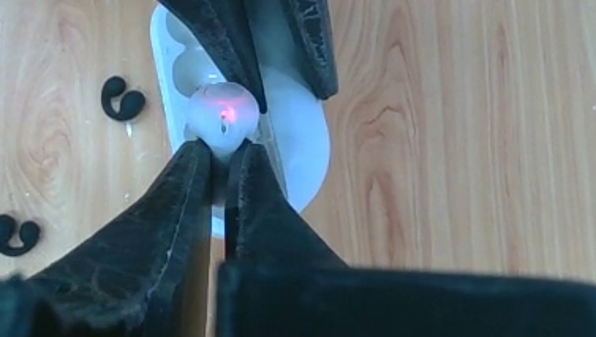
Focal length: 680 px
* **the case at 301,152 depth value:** 15.9 centimeters
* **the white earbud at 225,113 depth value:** 14.1 centimeters
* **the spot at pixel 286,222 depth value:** 9.9 centimeters
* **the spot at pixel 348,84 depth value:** 41.5 centimeters
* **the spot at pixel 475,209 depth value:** 42.6 centimeters
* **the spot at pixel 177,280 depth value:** 8.1 centimeters
